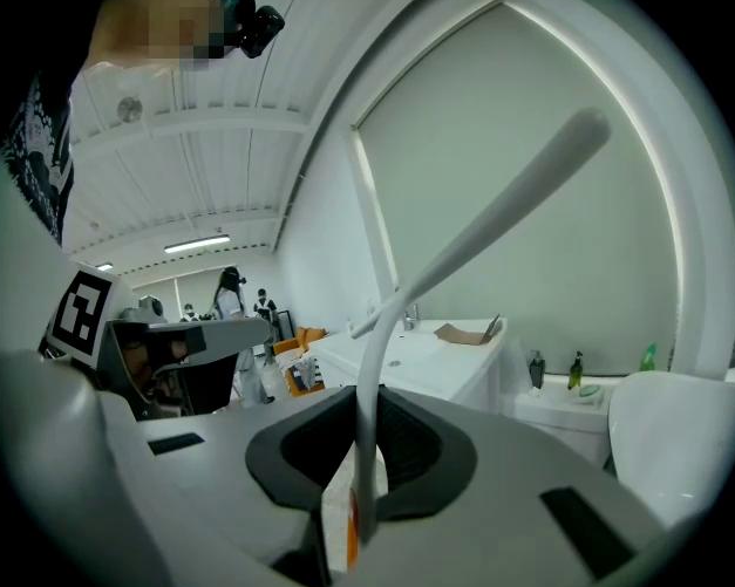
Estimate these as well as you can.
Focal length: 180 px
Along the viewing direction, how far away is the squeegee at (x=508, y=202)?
1.8 inches
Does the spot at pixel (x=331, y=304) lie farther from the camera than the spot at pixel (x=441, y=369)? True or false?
True
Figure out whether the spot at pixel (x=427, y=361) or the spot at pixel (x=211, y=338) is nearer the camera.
The spot at pixel (x=211, y=338)
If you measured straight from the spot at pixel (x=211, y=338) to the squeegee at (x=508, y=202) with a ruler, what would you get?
7.6 inches
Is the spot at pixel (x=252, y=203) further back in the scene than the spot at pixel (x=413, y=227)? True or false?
True
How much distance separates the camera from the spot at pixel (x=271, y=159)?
67.1 inches
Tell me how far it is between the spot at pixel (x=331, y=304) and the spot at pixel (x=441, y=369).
63.2 inches
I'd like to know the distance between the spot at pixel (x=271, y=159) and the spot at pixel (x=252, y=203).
41.5 inches
